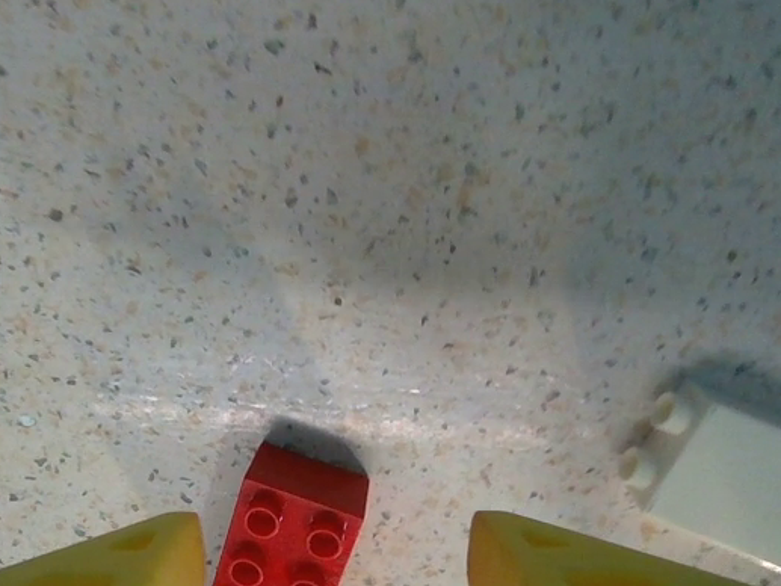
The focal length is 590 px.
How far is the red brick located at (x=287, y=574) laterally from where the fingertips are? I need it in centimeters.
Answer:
Should be 1.2 cm left.
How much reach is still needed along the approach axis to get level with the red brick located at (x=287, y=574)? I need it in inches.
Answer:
1.5 in or so.
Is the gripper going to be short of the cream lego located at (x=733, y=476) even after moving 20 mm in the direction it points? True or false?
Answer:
true
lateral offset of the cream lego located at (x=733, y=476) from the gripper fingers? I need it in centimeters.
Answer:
Probably 9.0 cm right.
